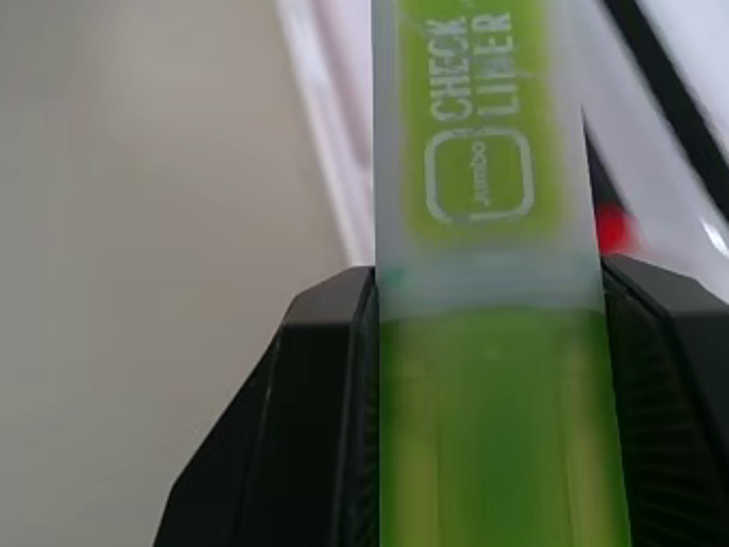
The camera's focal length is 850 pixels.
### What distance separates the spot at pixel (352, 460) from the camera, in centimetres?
In this image, the depth of the spot at pixel (352, 460) is roughly 6.5cm.

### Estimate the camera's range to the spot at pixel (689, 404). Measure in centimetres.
The range from the camera to the spot at pixel (689, 404) is 6.5cm.

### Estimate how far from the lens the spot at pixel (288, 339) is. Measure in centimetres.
The distance between the lens and the spot at pixel (288, 339) is 7.7cm.

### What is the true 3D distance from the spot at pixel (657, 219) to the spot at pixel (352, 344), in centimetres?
Taking depth into account, the spot at pixel (657, 219) and the spot at pixel (352, 344) are 15.5cm apart.

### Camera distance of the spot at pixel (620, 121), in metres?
The z-distance from the camera to the spot at pixel (620, 121) is 0.224m.

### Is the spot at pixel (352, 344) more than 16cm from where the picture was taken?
no

